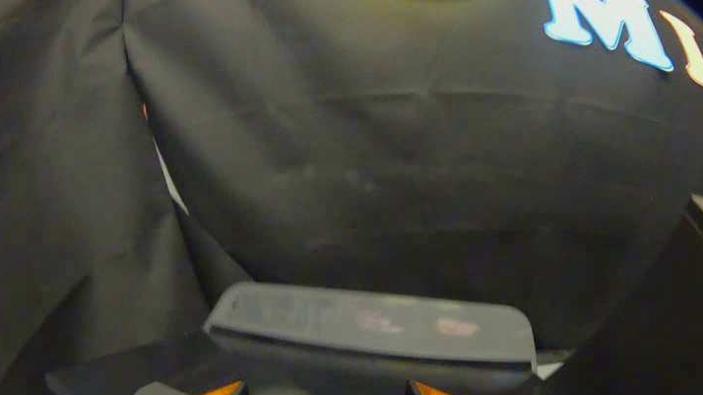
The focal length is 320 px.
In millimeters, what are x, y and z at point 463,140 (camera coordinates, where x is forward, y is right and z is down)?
(548, 197, -124)

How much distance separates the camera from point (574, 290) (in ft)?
1.938

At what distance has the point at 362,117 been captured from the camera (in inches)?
22.52

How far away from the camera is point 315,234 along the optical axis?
61.6cm

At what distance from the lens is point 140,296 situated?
21.15 inches

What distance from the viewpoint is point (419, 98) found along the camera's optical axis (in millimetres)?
545

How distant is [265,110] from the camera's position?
0.578 metres

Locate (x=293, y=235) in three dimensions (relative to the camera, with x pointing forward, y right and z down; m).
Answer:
(0.620, -0.112, 0.084)

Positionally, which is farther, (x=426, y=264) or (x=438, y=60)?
(x=426, y=264)

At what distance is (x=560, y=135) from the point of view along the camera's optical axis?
517 mm

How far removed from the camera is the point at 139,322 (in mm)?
526

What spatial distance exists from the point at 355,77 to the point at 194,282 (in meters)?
0.595

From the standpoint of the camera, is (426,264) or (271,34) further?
(426,264)

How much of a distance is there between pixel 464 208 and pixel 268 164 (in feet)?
1.248

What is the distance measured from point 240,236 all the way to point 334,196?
8.57 inches

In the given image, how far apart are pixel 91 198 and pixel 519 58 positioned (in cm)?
85.4

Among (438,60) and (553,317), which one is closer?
(438,60)
